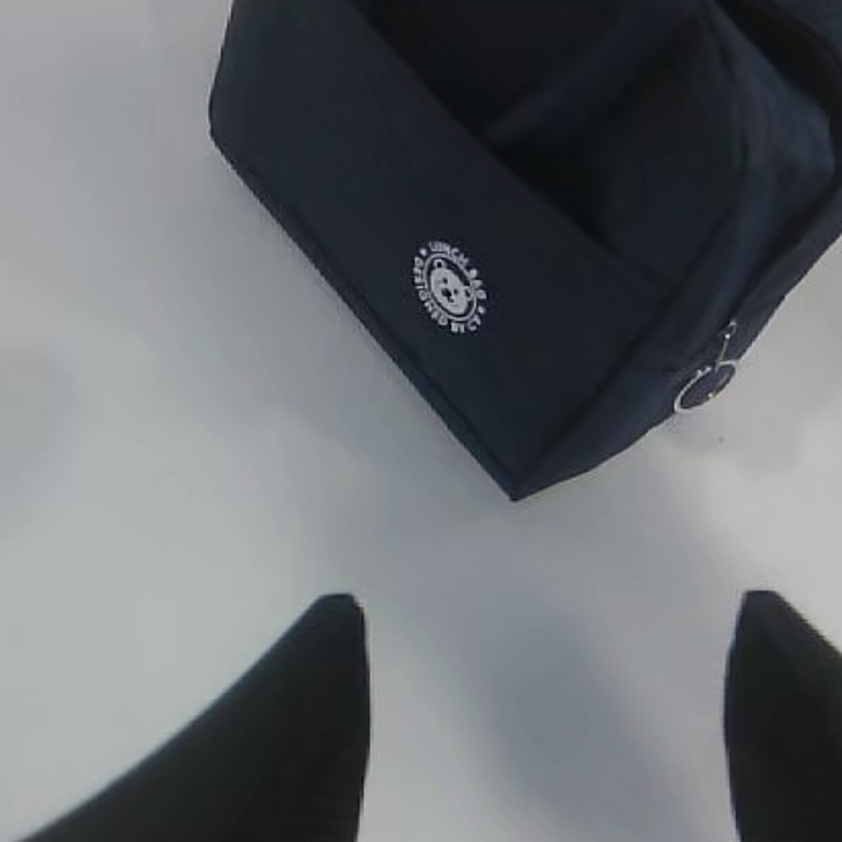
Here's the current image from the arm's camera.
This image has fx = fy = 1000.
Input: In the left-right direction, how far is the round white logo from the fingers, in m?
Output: left: 0.030
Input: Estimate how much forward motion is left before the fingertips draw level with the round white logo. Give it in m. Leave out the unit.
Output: 0.232
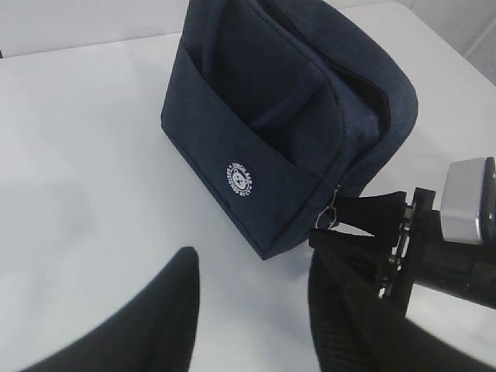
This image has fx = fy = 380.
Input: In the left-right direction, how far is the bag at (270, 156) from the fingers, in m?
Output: right: 0.016
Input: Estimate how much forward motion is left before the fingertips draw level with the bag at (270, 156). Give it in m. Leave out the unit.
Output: 0.201
